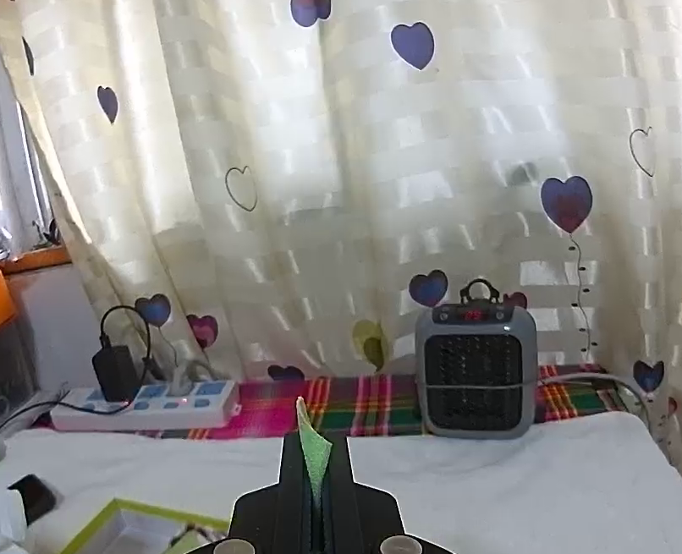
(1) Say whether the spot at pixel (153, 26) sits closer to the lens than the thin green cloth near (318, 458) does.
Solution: No.
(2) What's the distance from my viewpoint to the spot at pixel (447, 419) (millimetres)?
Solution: Somewhere near 485 mm.
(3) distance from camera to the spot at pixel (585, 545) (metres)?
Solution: Maybe 0.317 m.
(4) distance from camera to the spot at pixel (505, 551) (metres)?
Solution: The spot at pixel (505, 551) sits about 0.331 m away.
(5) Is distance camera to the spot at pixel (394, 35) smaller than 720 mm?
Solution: Yes.
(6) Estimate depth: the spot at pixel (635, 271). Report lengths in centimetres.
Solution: The depth is 50.3 cm.
